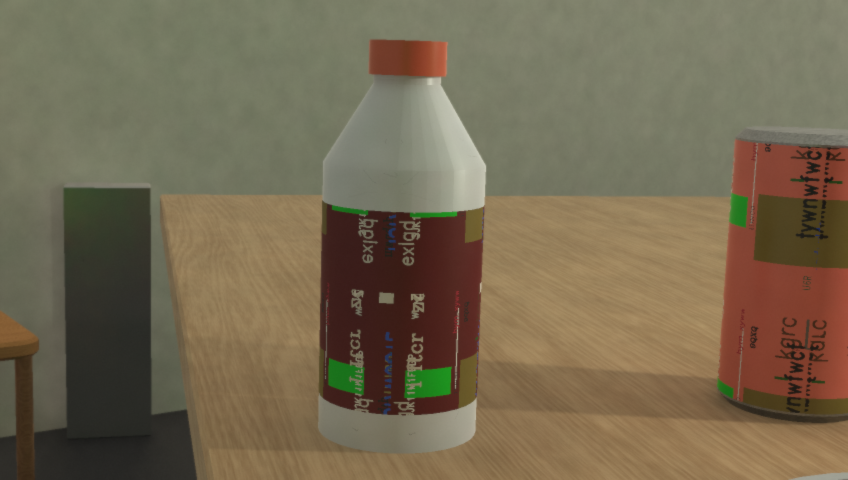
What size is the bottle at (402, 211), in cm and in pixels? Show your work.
Real size ≈ 15.4 cm
Edges: (397, 452), (407, 40)
Size in pixels = √((407 − 397)² + (452 − 40)²) = 412 px
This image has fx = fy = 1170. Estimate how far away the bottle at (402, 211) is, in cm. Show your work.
Distance from the camera = focal length × real size / size in pixels = 1170 × 15.4 / 412 = 43.7 cm
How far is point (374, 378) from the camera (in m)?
0.437
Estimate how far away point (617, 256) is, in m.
0.914
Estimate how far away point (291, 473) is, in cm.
41.6
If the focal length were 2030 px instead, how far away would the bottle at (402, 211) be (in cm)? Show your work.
Distance from the camera = focal length × real size / size in pixels = 2030 × 15.4 / 412 = 75.9 cm
